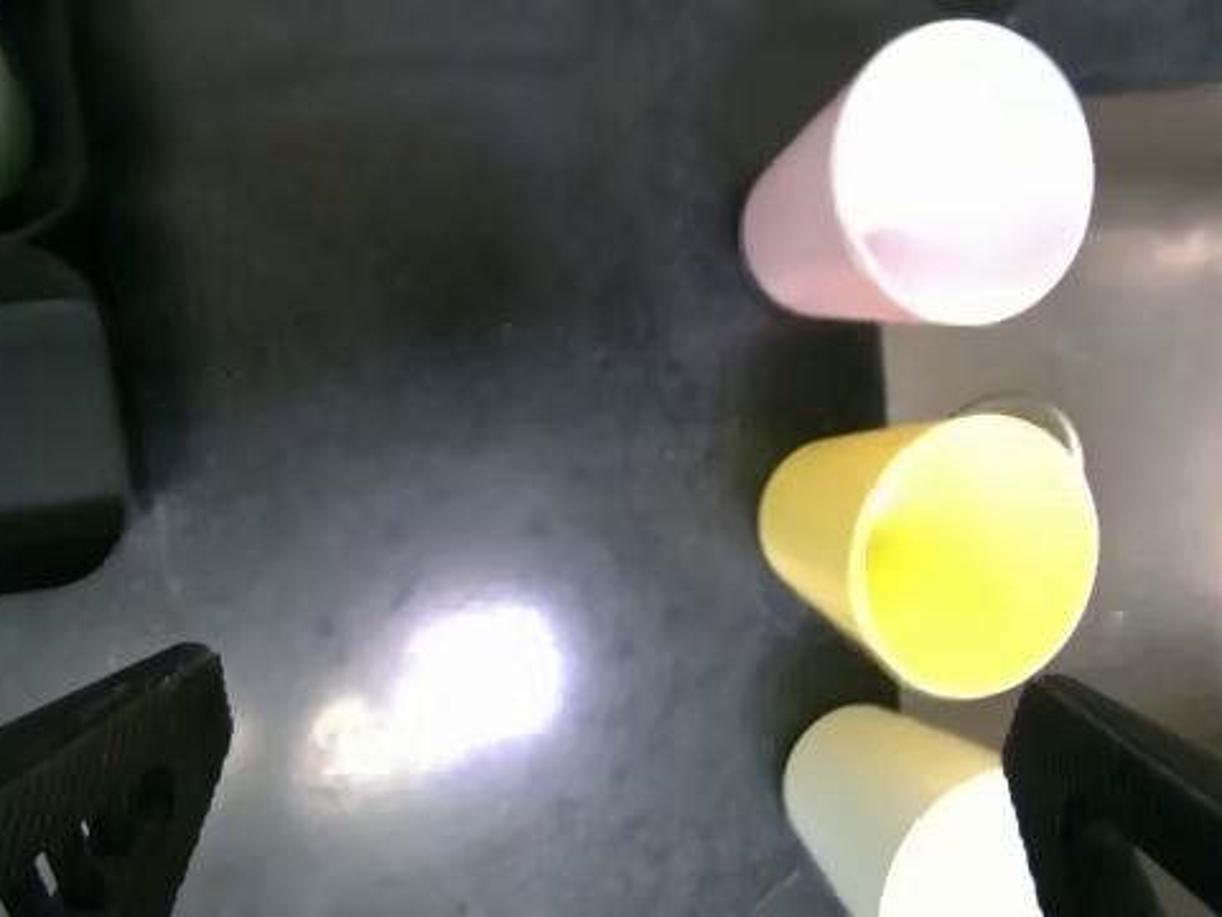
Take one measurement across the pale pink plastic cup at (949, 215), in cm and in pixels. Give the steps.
Actual size ≈ 7.6 cm
Opposite edges: (833, 102), (1036, 299)
Size in the image = √((1036 − 833)² + (299 − 102)²) = 283 px
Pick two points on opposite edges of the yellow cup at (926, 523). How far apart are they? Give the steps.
Actual size ≈ 7.7 cm
Opposite edges: (909, 426), (958, 697)
Size in the image = √((958 − 909)² + (697 − 426)²) = 275 px
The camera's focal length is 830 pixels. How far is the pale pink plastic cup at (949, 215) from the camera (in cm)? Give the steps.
Depth = focal length × actual size ÷ size in the image = 830 × 7.6 ÷ 283 = 22.3 cm
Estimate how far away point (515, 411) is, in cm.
27.7
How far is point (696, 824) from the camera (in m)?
0.30
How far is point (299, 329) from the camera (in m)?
0.26
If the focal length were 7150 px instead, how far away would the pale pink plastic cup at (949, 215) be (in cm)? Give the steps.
Depth = focal length × actual size ÷ size in the image = 7150 × 7.6 ÷ 283 = 192.0 cm
